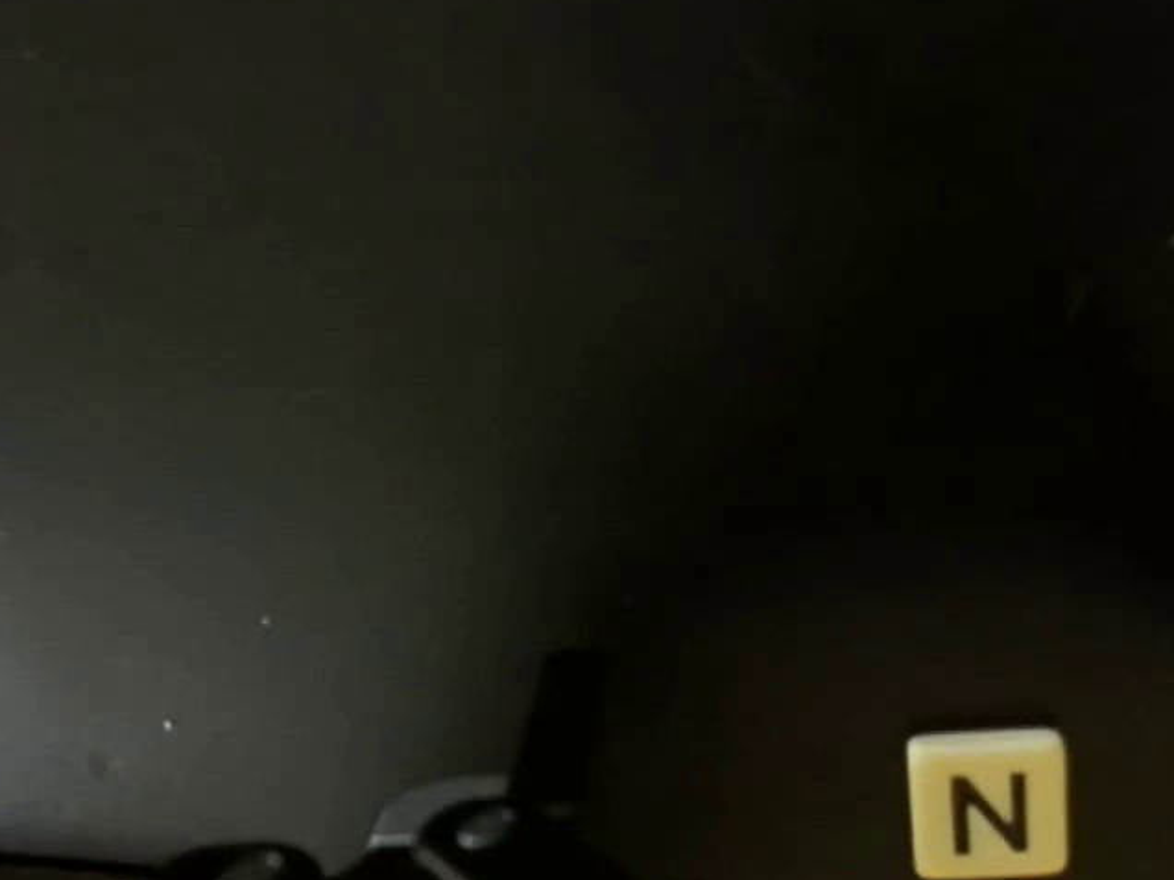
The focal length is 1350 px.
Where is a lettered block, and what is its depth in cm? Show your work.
Location: (982, 775)
Edge pixels: (910, 809), (1067, 800)
Apparent span = sqrt((1067 - 910)**2 + (809 - 800)**2) = 157 px
Real span ~ 2.0 cm
Distance from the camera = focal length * real span / apparent span = 1350 * 2.0 / 157 = 17.2 cm
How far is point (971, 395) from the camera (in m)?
0.153
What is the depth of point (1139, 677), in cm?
16.3
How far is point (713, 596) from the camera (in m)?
0.164
